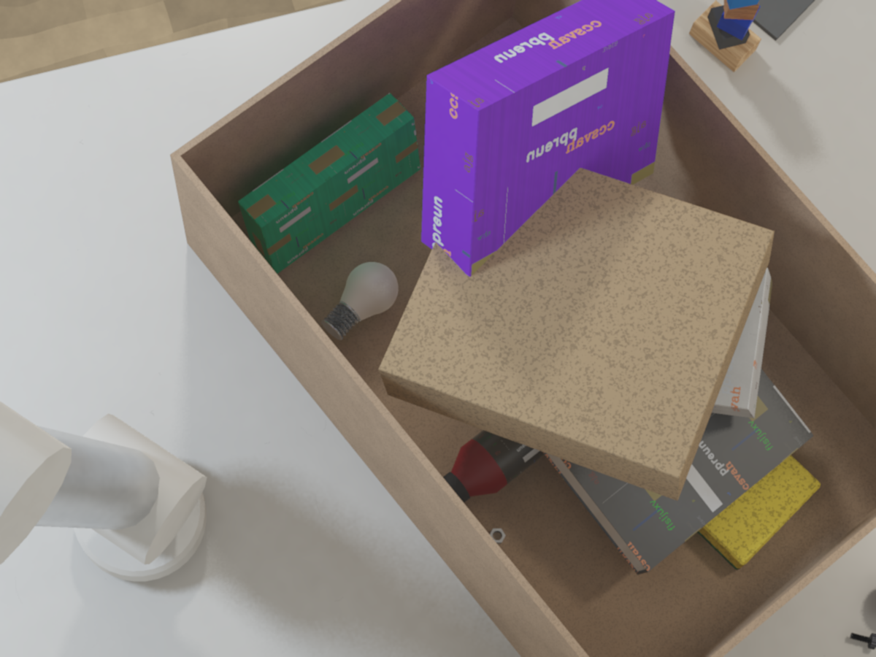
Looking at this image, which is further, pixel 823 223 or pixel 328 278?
pixel 328 278

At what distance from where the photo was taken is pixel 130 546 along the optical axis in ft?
5.118

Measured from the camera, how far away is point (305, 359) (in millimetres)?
1654

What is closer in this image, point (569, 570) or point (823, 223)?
point (823, 223)

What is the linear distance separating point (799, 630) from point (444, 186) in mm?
536

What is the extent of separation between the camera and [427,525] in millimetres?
1671

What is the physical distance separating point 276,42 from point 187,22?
95.5cm

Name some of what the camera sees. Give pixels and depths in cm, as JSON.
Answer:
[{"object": "box", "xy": [331, 183], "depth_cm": 171.7}]

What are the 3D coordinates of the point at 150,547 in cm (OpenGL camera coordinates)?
(-23.5, -18.0, -155.6)

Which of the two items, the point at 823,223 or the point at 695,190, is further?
the point at 695,190

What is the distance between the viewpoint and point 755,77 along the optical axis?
187.4 cm

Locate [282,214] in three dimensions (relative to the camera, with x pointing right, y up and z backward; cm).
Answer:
(-13.9, 10.1, -169.8)

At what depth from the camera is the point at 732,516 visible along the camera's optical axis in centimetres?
171.0

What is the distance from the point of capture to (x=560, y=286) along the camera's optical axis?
1.553 meters

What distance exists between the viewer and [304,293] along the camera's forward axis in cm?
177.7

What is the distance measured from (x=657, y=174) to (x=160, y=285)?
484 millimetres

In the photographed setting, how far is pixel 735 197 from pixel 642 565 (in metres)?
0.340

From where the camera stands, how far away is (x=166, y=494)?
154.9cm
